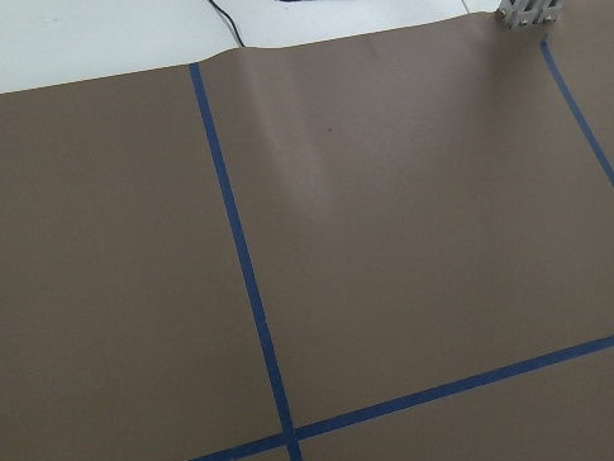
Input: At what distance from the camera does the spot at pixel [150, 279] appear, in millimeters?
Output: Close to 534 millimeters.
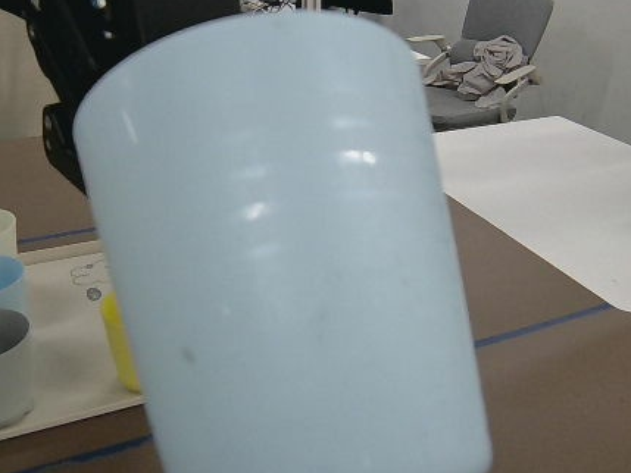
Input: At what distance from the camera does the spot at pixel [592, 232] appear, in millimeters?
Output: Close to 1181 millimeters.
